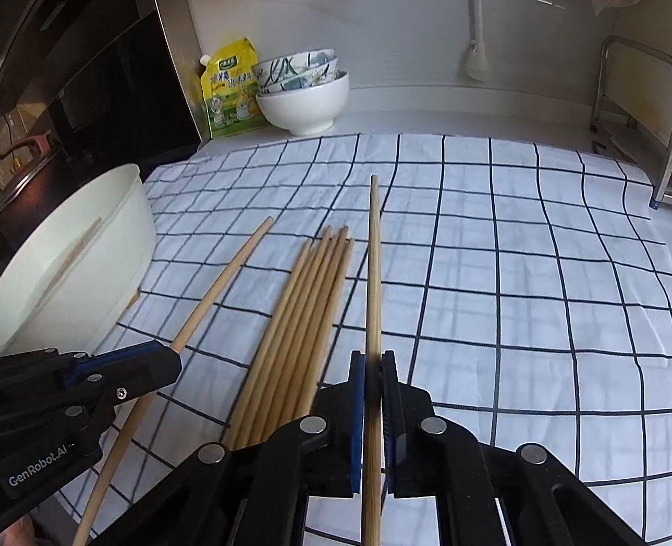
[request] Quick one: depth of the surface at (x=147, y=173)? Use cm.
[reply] Close to 53 cm.
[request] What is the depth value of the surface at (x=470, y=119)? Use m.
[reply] Somewhere near 0.39 m.
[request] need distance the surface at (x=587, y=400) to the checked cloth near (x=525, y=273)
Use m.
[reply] About 0.10 m.
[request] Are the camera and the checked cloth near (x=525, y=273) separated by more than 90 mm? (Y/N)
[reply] Y.
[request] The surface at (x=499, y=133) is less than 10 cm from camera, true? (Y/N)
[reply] N.
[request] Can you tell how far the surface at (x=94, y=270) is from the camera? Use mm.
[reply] Maybe 196 mm.
